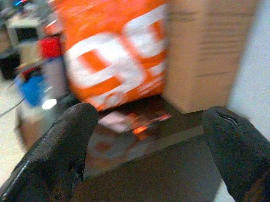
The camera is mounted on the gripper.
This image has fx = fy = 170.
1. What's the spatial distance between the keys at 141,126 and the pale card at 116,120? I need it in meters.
Approx. 0.074 m.
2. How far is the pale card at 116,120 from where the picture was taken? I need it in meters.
Approx. 0.483 m.
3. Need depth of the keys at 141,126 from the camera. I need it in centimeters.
Approx. 46.6 cm.
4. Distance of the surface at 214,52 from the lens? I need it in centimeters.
Approx. 43.3 cm.
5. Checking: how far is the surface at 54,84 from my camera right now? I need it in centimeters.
Approx. 55.5 cm.
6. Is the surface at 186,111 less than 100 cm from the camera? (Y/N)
Y.
